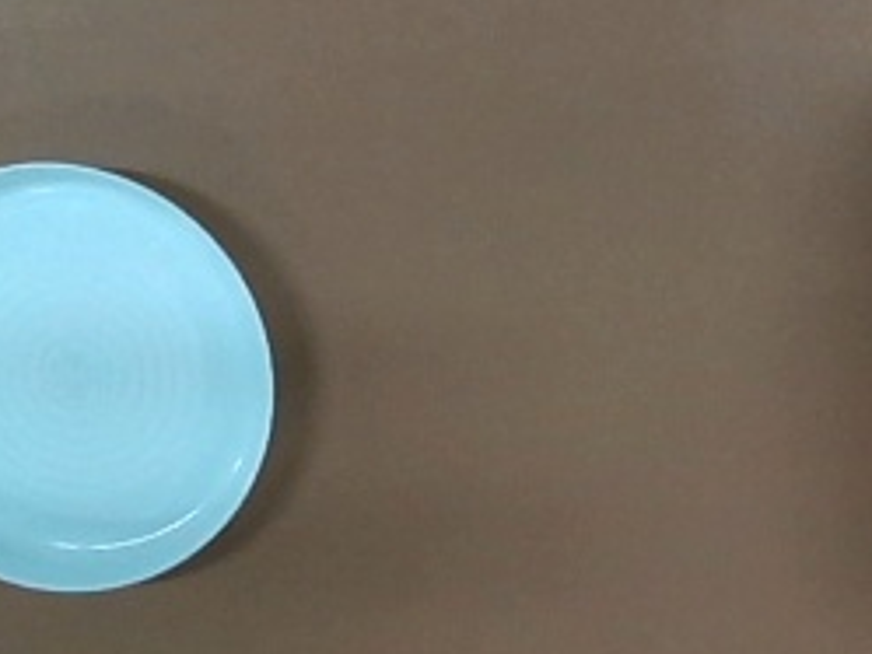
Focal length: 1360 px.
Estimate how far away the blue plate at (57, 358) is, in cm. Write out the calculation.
Real size ≈ 18.4 cm
Opposite edges: (57, 166), (57, 589)
Size in the image = 589 - 166 = 423 px
Distance from the camera = focal length × real size / size in the image = 1360 × 18.4 / 423 = 59.2 cm
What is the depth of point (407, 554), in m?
0.593
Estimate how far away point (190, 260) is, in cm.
57.3
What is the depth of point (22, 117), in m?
0.574
